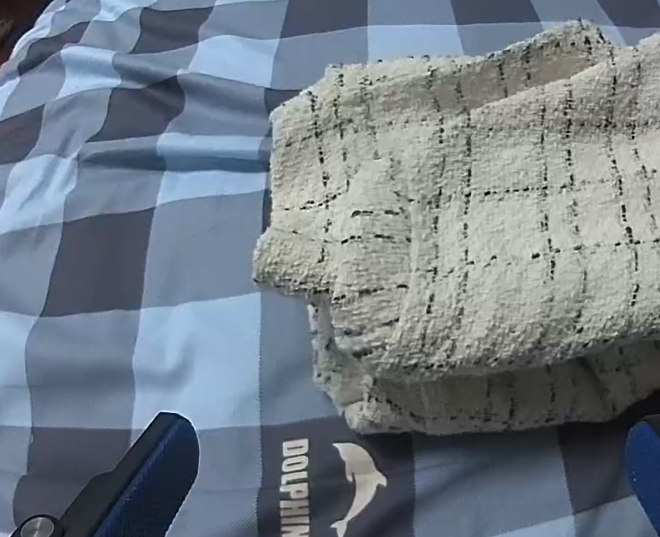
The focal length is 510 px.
The image puts the spot at column 314, row 57 at a depth of 0.405 meters.
In this image, the depth of the bed at column 88, row 207 is roughly 0.349 meters.
Looking at the spot at column 600, row 362 and the spot at column 38, row 255, what sits nearer the lens is the spot at column 600, row 362.
Of the spot at column 72, row 378 and the spot at column 537, row 308, the more remote from the camera is the spot at column 72, row 378.
In this image, the depth of the spot at column 540, row 350 is roughly 0.174 meters.
